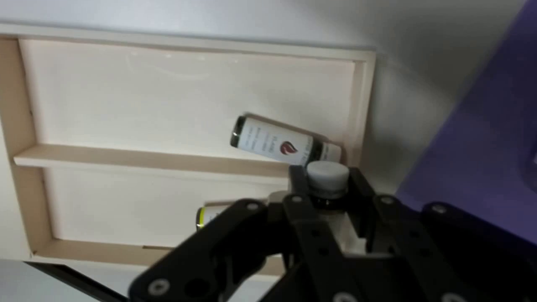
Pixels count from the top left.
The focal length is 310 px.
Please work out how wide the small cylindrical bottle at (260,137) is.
23 millimetres

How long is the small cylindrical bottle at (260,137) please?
78 millimetres

